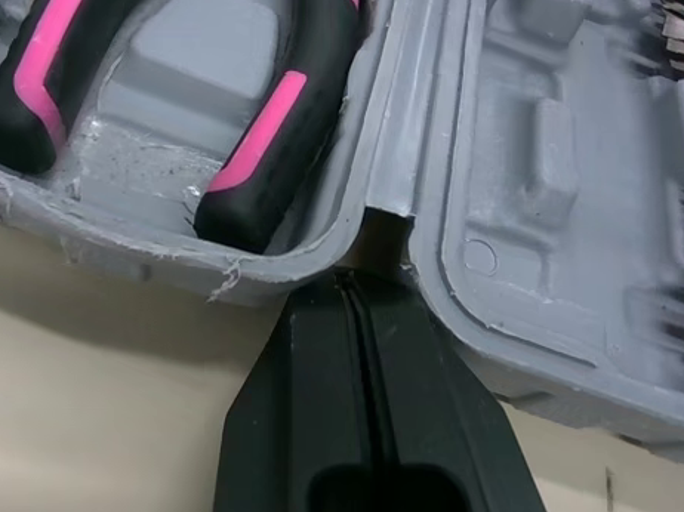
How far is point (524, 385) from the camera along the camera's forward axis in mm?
87

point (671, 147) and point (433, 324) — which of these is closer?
point (433, 324)

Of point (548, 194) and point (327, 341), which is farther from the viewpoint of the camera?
point (548, 194)

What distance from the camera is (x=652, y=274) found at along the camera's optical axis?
0.381 feet

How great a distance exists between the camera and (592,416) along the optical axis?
0.09 m

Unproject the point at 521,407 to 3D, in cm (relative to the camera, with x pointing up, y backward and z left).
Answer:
(-2.4, -9.6, -2.9)

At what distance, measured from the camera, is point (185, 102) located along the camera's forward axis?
0.10m

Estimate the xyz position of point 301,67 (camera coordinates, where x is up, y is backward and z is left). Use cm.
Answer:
(3.2, -9.6, 0.7)

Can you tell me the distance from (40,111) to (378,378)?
6.0 cm

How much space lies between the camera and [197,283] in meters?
0.08

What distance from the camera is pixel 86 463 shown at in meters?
0.08

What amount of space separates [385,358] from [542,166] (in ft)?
0.20

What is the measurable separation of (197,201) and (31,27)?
36mm

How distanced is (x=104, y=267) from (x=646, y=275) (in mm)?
99

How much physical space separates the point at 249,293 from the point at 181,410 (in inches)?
0.86

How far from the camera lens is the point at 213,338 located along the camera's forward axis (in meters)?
0.09

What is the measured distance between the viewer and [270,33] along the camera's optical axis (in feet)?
0.37

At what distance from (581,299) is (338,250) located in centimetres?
5.2

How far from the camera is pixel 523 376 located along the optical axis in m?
0.08

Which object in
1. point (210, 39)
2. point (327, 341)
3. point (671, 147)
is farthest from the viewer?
point (671, 147)

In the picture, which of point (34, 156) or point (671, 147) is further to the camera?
point (671, 147)

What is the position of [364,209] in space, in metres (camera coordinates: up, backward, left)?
(0.007, -0.087, -0.003)

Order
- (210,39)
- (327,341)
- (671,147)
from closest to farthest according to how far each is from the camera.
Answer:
(327,341) < (210,39) < (671,147)
